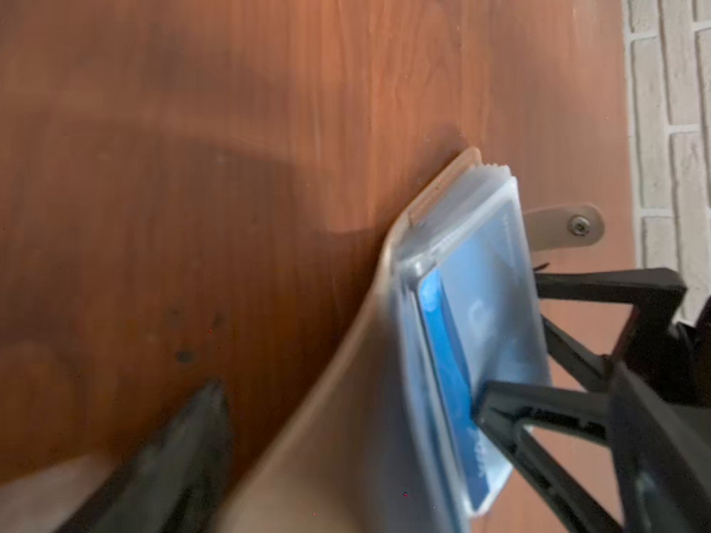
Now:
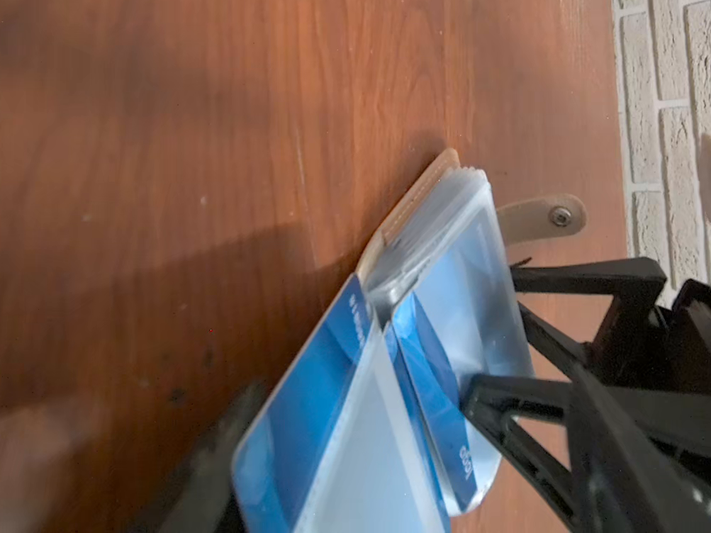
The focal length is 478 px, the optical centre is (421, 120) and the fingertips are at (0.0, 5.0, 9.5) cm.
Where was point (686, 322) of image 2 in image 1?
[710, 340]
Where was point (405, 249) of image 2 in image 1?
[431, 229]
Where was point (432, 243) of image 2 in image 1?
[458, 224]
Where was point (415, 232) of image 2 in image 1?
[440, 215]
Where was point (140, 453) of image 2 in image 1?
[144, 409]
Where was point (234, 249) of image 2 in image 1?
[249, 210]
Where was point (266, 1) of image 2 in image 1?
out of view
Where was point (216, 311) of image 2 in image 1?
[228, 272]
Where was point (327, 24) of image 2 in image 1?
[349, 2]
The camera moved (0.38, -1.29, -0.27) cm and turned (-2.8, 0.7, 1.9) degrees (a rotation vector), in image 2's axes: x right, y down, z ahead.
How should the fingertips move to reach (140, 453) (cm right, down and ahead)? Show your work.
In image 1: (144, 409)
Lens distortion: small
With the camera's turn undone = (144, 409) rotated by (2.8, -0.7, -1.9) degrees = (153, 389)
Shift in y = 389 - 453 = -64 px
Pixels from centre = 389 - 120 = 269 px
Depth = (focal length · move down - pixels from centre · move ahead) / shift = (478 · (-1.29) - 269 · (-0.27)) / (-64) = (-616.62 - (-72.63)) / (-64) = -543.99 / (-64) = 8.5 cm
Right of the camera ≈ -5.0 cm
Down from the camera ≈ 5.6 cm
From the fingertips = (right, down, depth) - fingertips = (-5.0, 5.6, 8.5) - (0.0, 5.0, 9.5) = (-5.0, 0.6, -1.0) cm
Between the fingers? no
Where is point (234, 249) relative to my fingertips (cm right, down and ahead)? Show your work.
In image 1: (249, 210)
Lens distortion: small
With the camera's turn undone = (249, 210) rotated by (2.8, -0.7, -1.9) degrees = (247, 192)
Shift in y = 192 - 249 = -57 px
Pixels from centre = 192 - 120 = 72 px
Depth = (focal length · move down - pixels from centre · move ahead) / shift = (478 · (-1.29) - 72 · (-0.27)) / (-57) = (-616.62 - (-19.44)) / (-57) = -597.18 / (-57) = 10.5 cm
Right of the camera ≈ -4.1 cm
Down from the camera ≈ 2.6 cm
From the fingertips = (right, down, depth) - fingertips = (-4.1, 2.6, 10.5) - (0.0, 5.0, 9.5) = (-4.1, -2.4, 1.0) cm
Between the fingers? no
